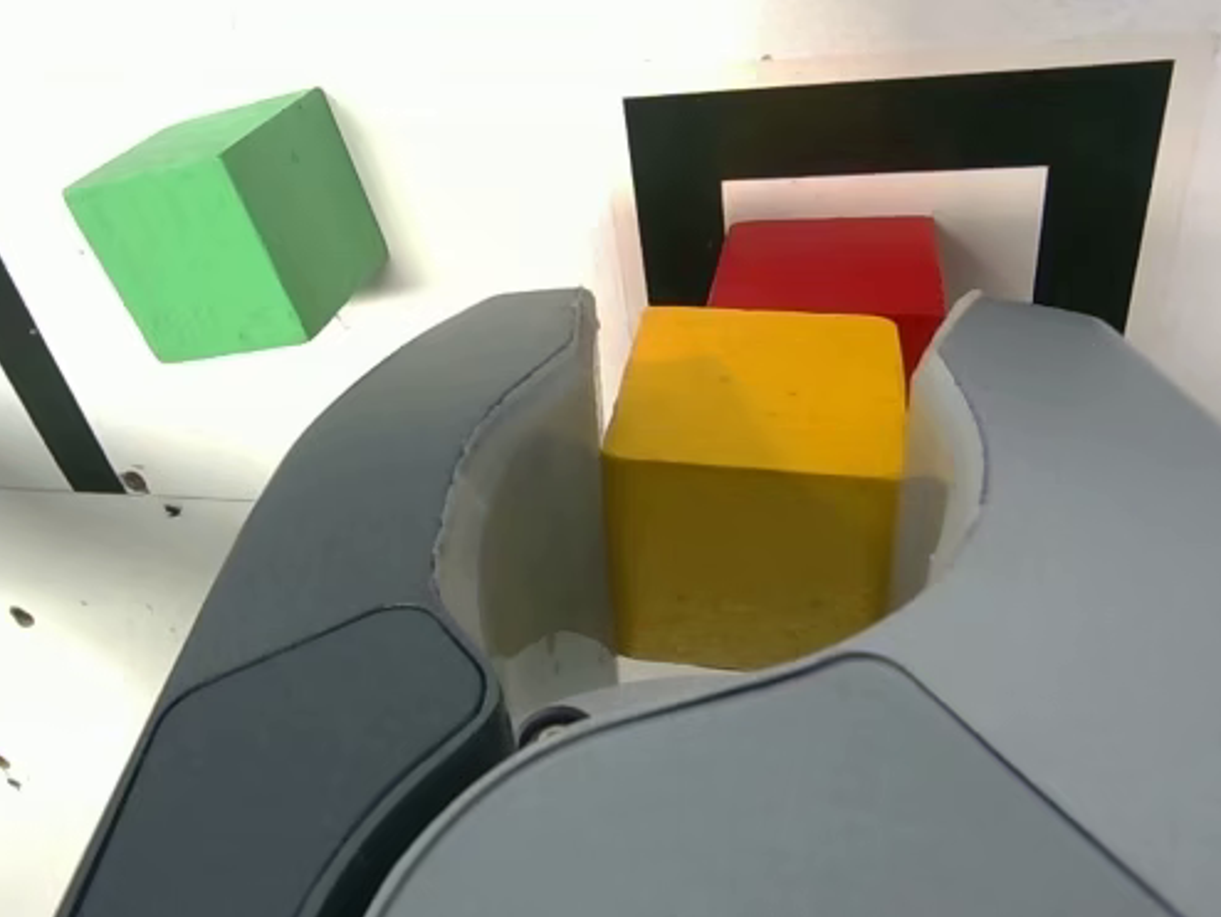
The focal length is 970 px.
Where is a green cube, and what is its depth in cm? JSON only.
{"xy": [233, 236], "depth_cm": 17.9}
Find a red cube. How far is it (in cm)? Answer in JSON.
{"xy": [841, 263], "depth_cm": 17.7}
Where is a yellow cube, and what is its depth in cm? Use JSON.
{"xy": [755, 446], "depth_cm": 11.7}
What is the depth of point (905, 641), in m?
0.063
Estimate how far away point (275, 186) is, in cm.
18.5
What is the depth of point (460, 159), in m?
0.204
